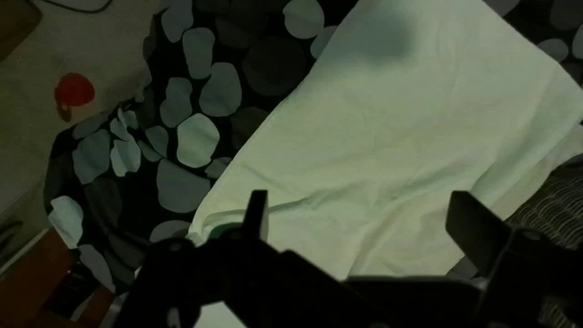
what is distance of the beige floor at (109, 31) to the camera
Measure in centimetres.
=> The depth is 111.8 centimetres.
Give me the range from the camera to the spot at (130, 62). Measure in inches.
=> It's 46.1 inches away.
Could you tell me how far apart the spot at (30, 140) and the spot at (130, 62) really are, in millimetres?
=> It comes to 611 millimetres.
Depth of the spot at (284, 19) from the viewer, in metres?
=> I'd estimate 0.405 metres.
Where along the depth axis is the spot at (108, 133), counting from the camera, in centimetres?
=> 65.3 centimetres, roughly.
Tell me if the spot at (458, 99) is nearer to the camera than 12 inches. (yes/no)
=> No.
